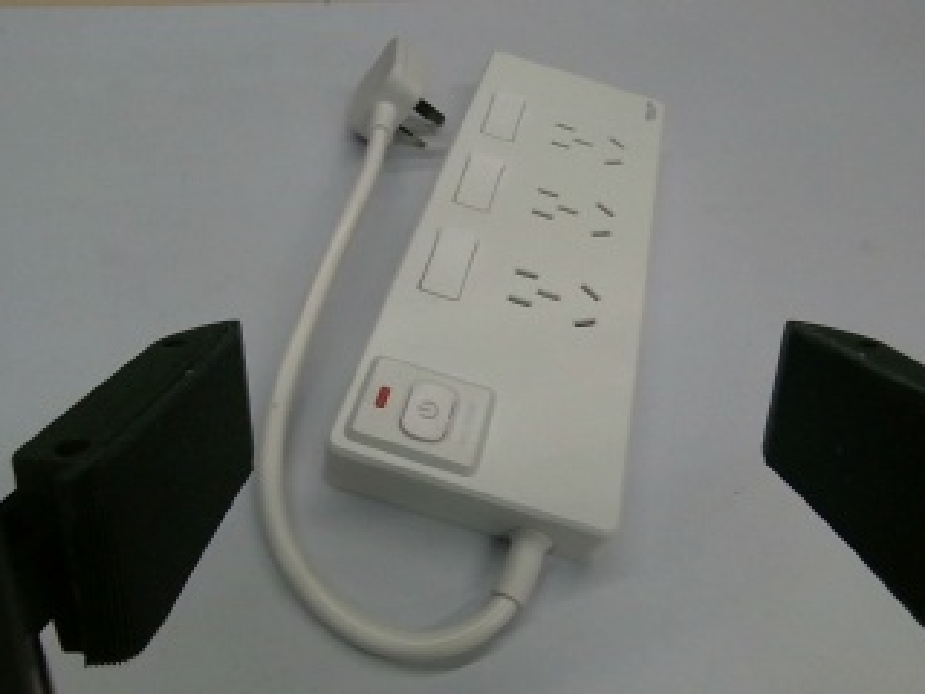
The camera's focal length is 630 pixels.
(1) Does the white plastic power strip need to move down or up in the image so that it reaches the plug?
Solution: up
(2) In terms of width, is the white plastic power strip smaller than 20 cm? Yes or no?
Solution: yes
